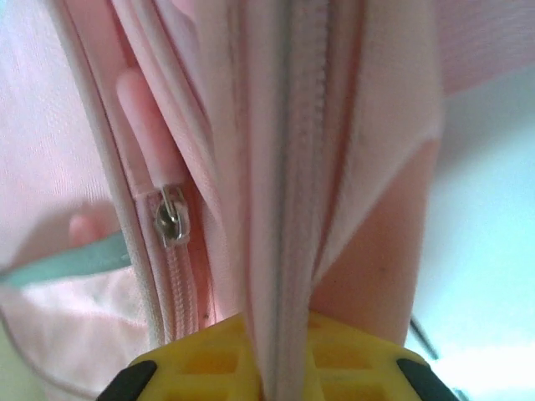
The planar move that aligns the end effector with the zip slider at (x=168, y=171) is 4 cm left and 3 cm up.
Along the gripper's pointing direction, the zip slider at (x=168, y=171) lies ahead of the fingertips by 4 cm.
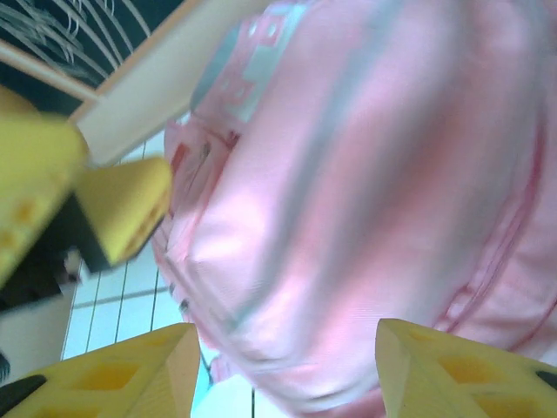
The planar move that aligns the end effector with the bag at (x=362, y=156) is 5 cm right and 1 cm up.
Along the gripper's pointing direction, the bag at (x=362, y=156) lies ahead of the fingertips by 13 cm.
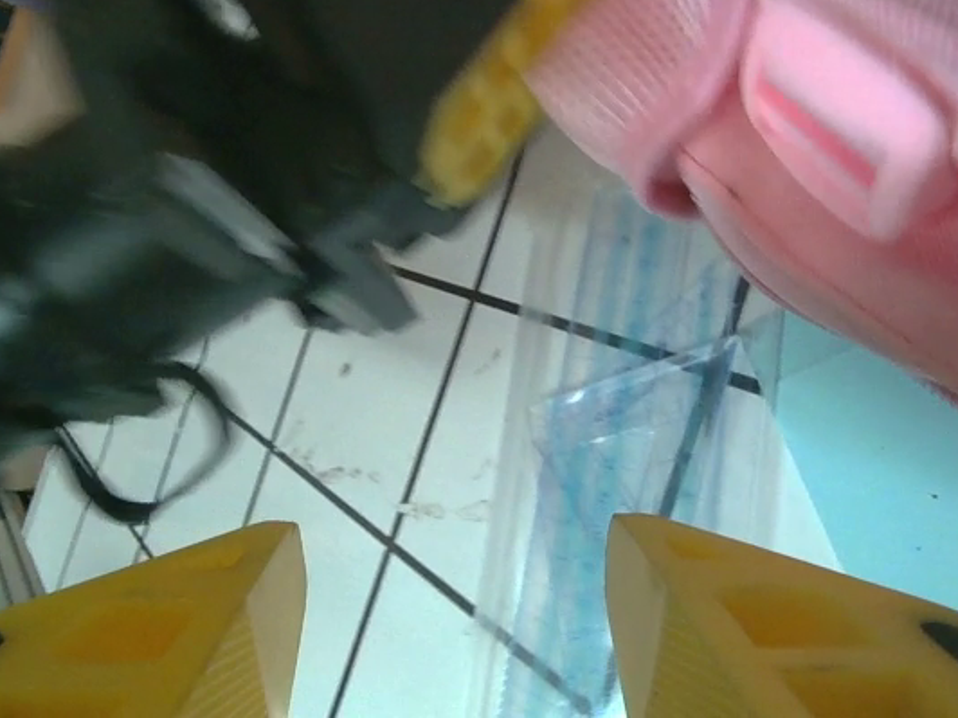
The planar move that aligns the end effector with the pink bag fabric at (x=787, y=65) is 5 cm right and 6 cm up.
Along the gripper's pointing direction, the pink bag fabric at (x=787, y=65) lies ahead of the fingertips by 5 cm.
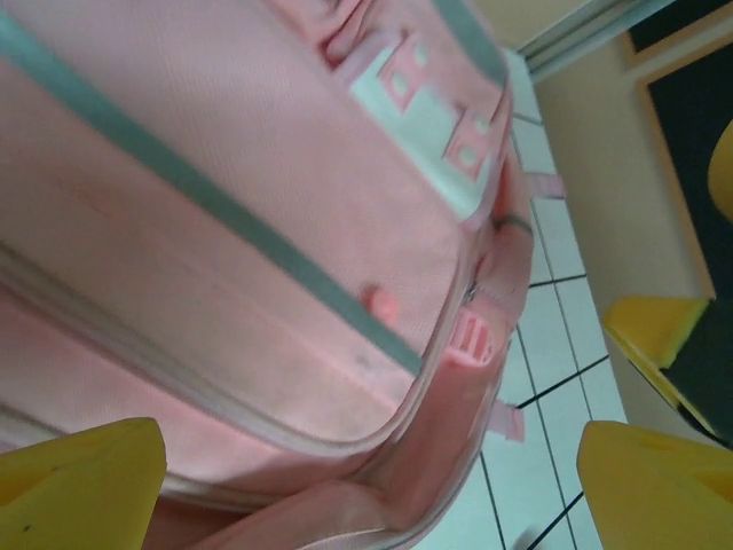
The planar move that aligns the end effector with the bag at (x=266, y=229) is 4 cm left and 1 cm up.
Along the gripper's pointing direction, the grey reflective strip at (x=21, y=50) lies ahead of the fingertips by 8 cm.
